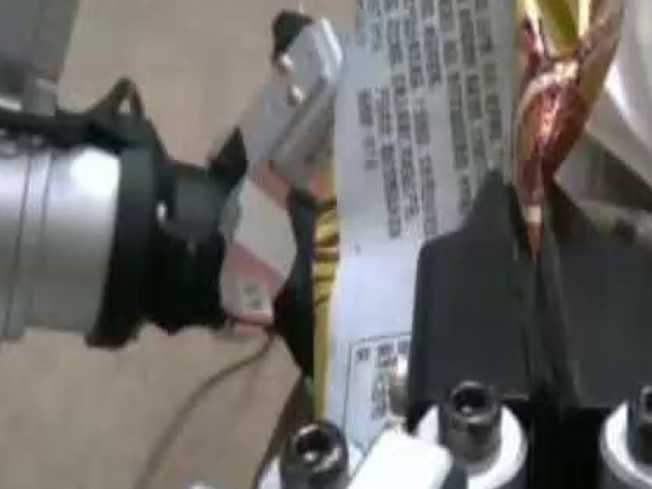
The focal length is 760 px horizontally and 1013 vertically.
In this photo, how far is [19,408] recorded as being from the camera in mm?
984

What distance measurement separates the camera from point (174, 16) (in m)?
1.786

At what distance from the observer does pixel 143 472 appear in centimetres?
90.9

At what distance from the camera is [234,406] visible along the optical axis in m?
0.967

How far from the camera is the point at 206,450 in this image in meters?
0.923

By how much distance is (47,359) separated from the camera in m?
1.039

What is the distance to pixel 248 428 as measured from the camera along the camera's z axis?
939mm

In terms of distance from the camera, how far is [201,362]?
1.022 metres
